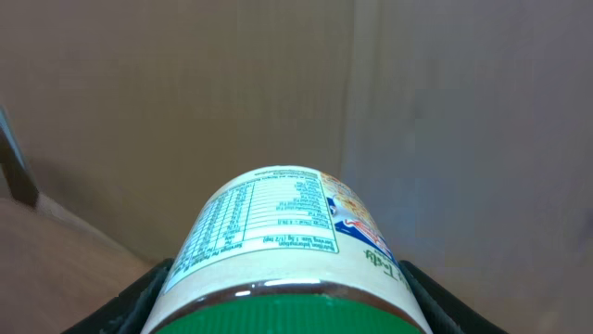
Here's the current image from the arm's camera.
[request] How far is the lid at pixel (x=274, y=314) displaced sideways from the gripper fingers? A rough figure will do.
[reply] Probably 3 mm to the left.
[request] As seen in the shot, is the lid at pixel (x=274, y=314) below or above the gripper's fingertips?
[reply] In the shot, the lid at pixel (x=274, y=314) is below the gripper's fingertips.
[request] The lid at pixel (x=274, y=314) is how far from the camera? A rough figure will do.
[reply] Around 54 mm.
